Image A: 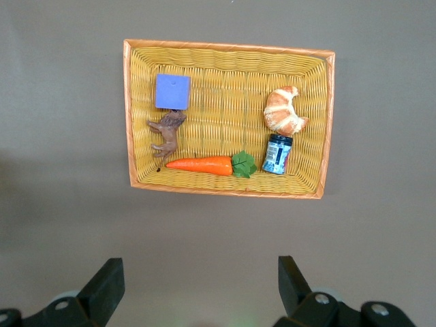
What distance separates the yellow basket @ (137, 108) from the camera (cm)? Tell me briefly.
51.8 cm.
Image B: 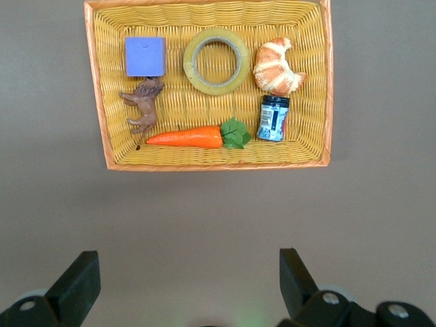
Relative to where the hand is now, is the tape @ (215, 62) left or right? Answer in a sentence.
I'm going with right.
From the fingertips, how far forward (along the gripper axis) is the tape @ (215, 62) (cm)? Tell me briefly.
Around 41.6 cm forward.
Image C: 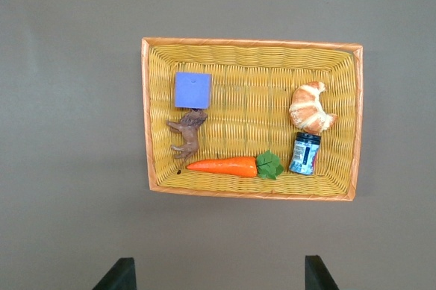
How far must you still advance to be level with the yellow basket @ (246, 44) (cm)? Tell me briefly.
36.8 cm more.
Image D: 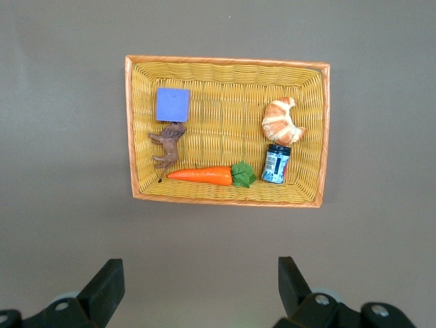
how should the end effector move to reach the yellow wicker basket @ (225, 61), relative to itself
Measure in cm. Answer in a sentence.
The fingertips need to go 2.5 cm right, 21.3 cm up and 35.8 cm forward.
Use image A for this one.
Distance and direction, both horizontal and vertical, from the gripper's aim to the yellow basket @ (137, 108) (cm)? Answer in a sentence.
The move is 14.8 cm left and 12.8 cm up.
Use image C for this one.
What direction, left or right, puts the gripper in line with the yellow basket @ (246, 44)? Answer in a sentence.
Pretty sure it's right.
